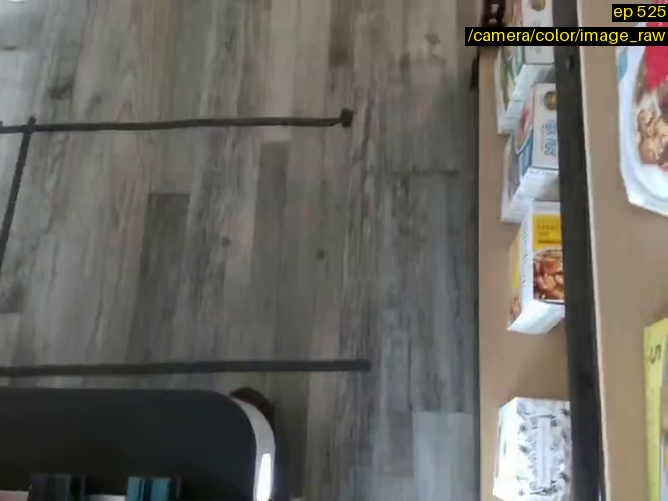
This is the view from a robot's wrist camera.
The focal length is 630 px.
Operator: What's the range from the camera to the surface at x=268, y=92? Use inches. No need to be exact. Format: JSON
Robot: {"result_in": 49}
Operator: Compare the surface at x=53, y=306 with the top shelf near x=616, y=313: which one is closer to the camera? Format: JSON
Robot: {"result": "top shelf near x=616, y=313"}
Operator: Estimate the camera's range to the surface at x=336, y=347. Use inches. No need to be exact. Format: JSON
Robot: {"result_in": 42}
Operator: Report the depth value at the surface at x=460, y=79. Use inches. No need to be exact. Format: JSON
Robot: {"result_in": 47}
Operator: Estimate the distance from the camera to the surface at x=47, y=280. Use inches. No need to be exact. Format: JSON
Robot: {"result_in": 46}
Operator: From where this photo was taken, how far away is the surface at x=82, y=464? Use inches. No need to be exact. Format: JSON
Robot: {"result_in": 28}
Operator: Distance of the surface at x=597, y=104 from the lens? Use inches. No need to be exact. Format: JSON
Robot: {"result_in": 14}
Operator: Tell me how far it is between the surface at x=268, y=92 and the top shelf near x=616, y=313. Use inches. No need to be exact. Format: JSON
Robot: {"result_in": 41}
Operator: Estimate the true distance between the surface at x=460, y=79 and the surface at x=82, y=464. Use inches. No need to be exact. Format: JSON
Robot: {"result_in": 36}
